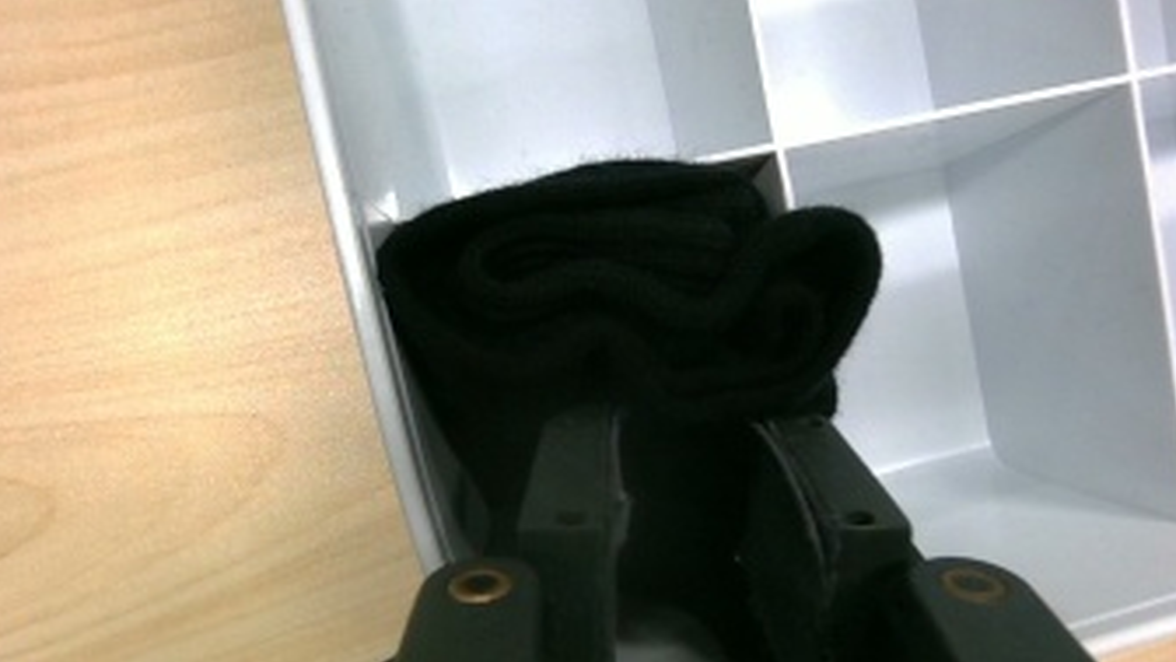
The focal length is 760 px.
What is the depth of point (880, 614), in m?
0.075
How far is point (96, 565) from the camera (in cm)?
16.1
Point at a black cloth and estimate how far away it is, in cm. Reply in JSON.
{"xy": [610, 285], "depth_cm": 10.1}
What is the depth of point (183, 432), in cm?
16.1
